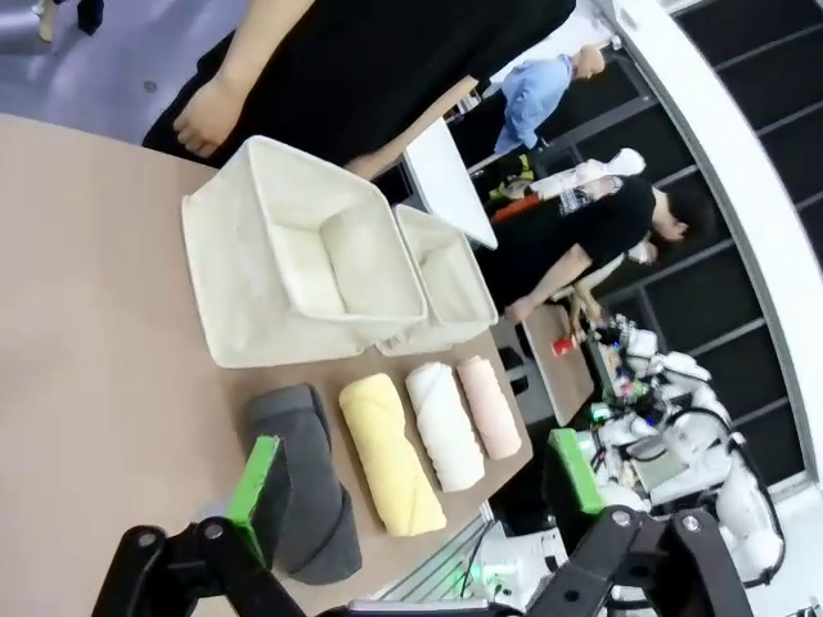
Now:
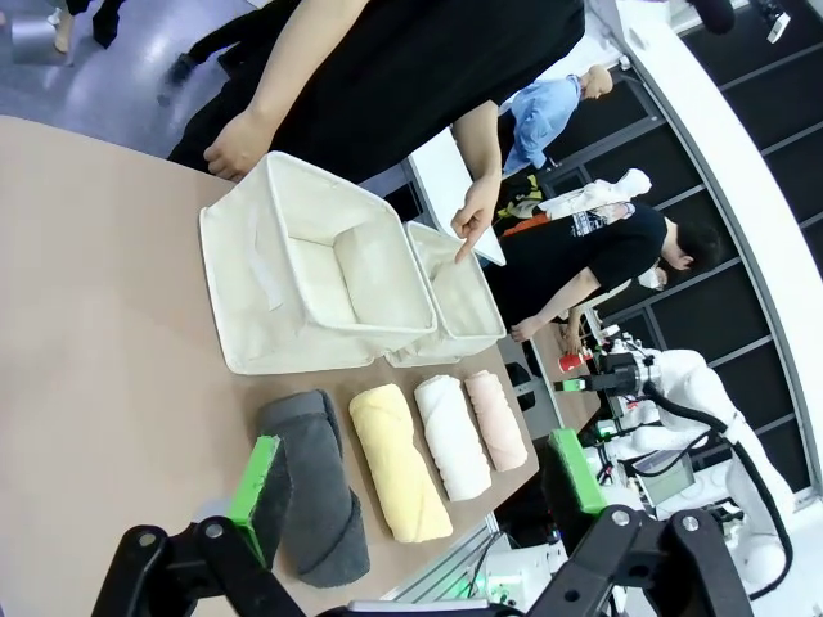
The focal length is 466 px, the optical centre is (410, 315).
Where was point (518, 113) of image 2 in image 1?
[509, 93]
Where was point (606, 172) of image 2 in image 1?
[598, 152]
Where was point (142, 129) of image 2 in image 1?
[125, 117]
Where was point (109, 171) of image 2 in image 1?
[88, 162]
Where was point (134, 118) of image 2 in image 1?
[120, 106]
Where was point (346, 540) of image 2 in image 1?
[338, 536]
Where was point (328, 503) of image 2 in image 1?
[318, 499]
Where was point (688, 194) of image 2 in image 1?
[681, 175]
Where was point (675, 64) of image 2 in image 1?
[668, 46]
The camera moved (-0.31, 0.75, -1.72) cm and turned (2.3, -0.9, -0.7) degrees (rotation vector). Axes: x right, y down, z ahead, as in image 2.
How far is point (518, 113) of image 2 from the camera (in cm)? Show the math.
Match in image 1: (509, 93)
Lens distortion: too large to triangulate
Estimated depth ≈ 237.3 cm
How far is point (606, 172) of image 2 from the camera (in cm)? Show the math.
Match in image 1: (598, 152)
Lens distortion: too large to triangulate
Estimated depth ≈ 475.6 cm
